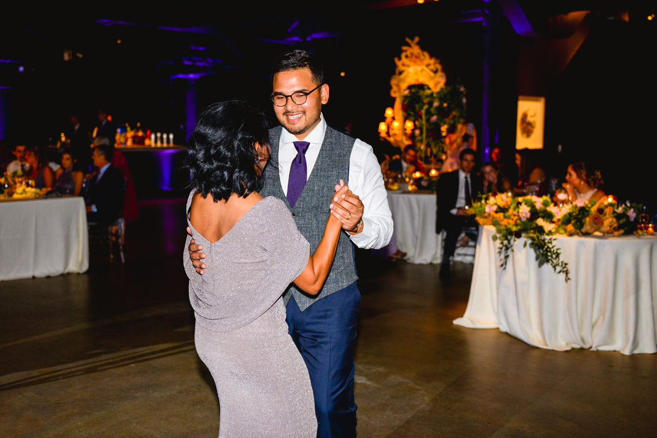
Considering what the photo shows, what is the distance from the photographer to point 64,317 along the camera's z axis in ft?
14.8

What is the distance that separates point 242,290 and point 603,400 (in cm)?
242

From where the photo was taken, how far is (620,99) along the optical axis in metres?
12.6

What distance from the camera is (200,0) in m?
11.6

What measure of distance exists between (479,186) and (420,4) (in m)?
4.68

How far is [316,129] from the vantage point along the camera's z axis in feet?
6.69

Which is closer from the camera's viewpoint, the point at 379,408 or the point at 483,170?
the point at 379,408

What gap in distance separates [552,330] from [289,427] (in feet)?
9.03

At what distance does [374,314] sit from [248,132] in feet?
11.0

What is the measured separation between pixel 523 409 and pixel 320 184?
1.80 meters

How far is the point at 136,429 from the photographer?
275 centimetres

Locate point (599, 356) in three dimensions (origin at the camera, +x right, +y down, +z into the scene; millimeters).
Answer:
(1756, 889, 3740)

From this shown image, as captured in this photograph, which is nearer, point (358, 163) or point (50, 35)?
point (358, 163)

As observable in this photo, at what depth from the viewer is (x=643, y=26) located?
9297 mm

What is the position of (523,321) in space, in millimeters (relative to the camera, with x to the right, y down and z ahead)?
(1347, 707, 3988)

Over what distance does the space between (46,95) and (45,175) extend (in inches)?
338

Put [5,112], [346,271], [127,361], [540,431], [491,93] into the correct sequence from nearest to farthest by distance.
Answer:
[346,271] → [540,431] → [127,361] → [491,93] → [5,112]

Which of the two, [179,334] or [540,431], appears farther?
[179,334]

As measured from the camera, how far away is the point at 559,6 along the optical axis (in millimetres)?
8367

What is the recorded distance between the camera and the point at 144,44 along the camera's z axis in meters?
14.0

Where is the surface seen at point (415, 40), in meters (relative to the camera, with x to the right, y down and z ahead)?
(1.46, -2.99, 9.67)

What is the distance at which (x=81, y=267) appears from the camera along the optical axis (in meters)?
6.04

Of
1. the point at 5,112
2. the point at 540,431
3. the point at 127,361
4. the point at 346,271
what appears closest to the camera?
the point at 346,271
